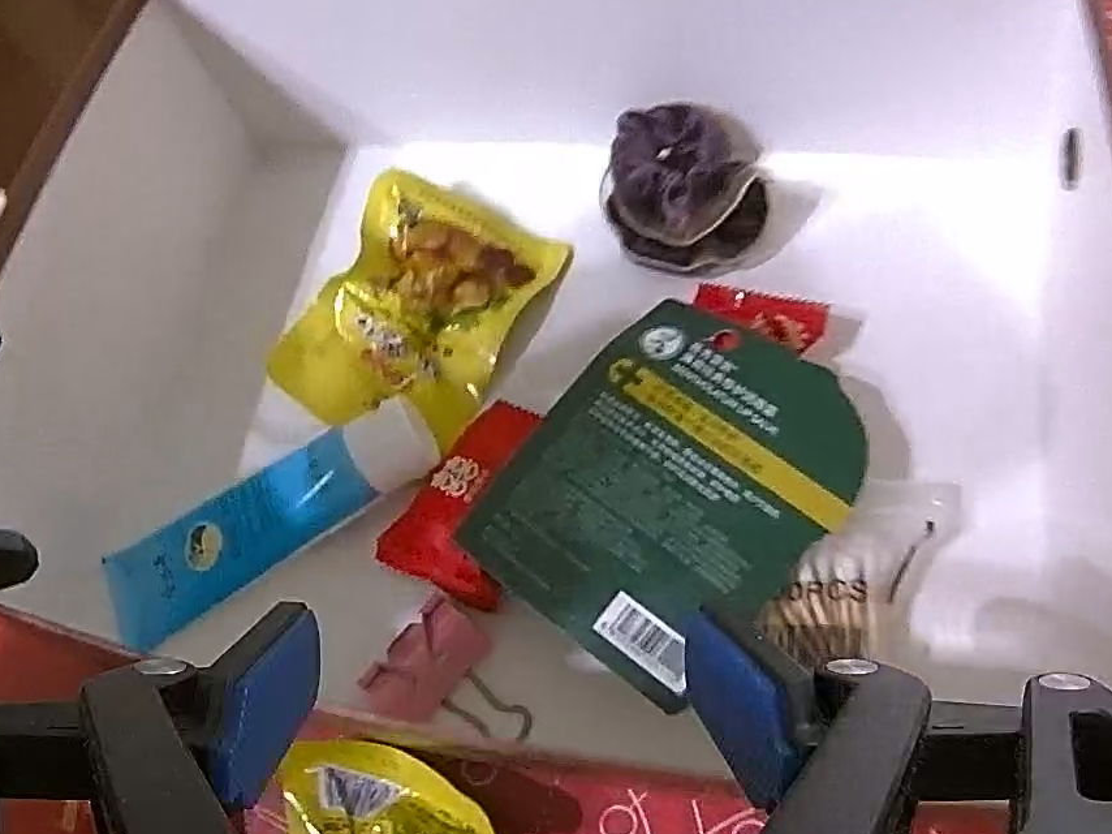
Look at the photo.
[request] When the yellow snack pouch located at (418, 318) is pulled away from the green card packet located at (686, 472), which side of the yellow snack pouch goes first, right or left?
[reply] Left
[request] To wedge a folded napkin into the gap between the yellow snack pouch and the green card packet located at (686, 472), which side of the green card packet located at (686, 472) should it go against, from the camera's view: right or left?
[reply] Left
